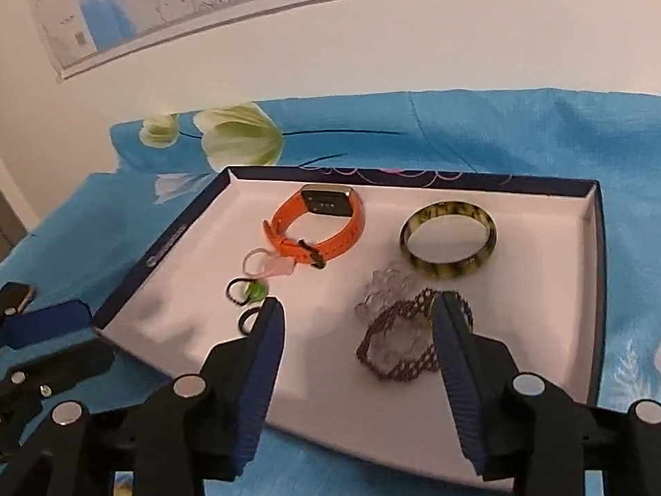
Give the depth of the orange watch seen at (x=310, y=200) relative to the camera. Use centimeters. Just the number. 31.3
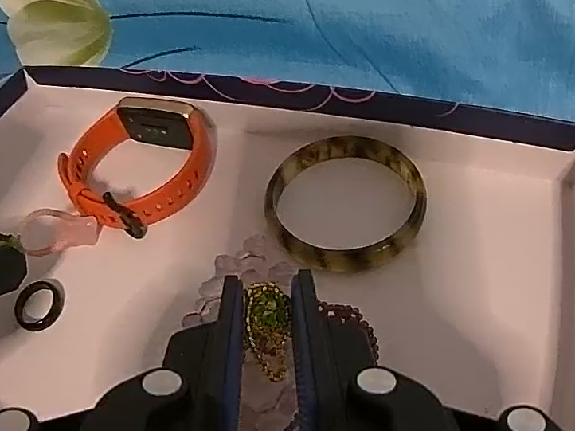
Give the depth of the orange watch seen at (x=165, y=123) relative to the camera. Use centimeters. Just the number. 21.6
